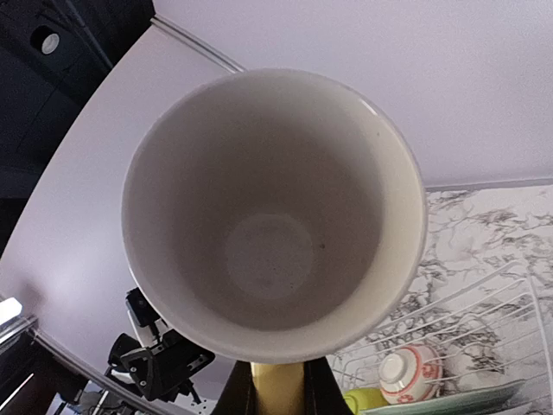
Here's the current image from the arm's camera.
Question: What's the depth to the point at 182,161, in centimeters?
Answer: 8.8 centimeters.

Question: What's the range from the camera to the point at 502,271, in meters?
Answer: 0.380 meters.

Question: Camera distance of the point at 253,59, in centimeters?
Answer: 74.6 centimeters.

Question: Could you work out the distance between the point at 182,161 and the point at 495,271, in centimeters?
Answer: 52.5 centimeters.

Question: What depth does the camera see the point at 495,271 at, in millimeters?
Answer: 393 millimeters.

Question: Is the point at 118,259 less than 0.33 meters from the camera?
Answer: No.

